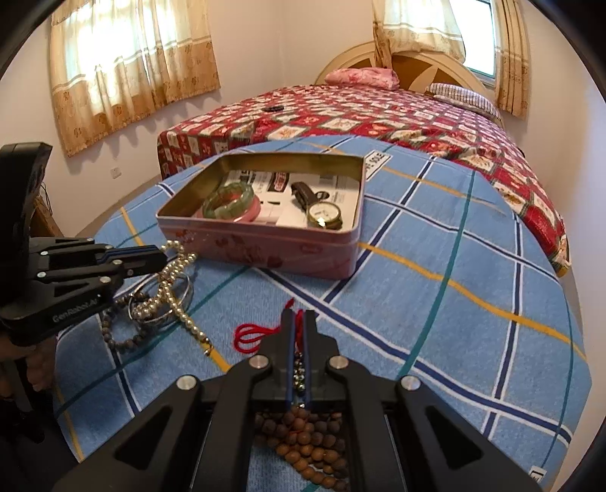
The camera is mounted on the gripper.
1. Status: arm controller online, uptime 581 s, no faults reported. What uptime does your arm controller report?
My arm controller reports an uptime of 581 s.
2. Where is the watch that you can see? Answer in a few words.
In the open rectangular tin
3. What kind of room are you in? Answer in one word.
Bedroom
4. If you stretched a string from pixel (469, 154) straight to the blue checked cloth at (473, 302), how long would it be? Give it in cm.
approx. 39.7 cm
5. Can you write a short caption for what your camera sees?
Robot grippers work with beaded jewellery and an open tin on a table covered with a checked cloth, with a bed behind.
